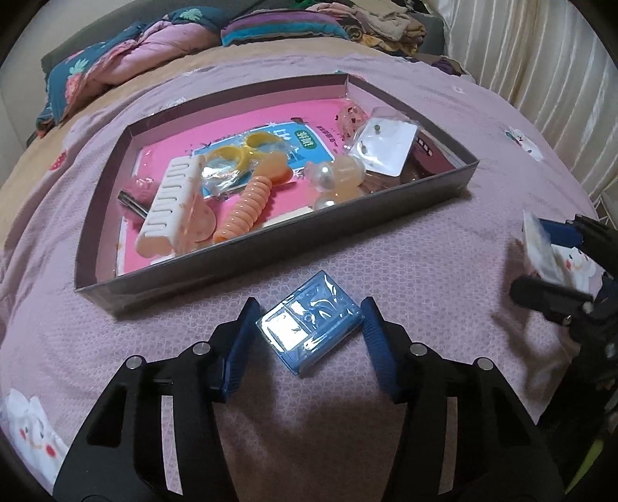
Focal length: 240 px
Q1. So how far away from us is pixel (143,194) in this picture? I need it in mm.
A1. 136 millimetres

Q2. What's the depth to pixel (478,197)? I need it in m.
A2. 0.180 metres

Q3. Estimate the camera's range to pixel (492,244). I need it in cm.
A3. 15.1 centimetres

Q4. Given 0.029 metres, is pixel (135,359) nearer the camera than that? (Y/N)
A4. N

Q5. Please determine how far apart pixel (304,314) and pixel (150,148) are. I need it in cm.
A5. 26.6 centimetres

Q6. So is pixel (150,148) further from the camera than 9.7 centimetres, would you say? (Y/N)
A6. Y

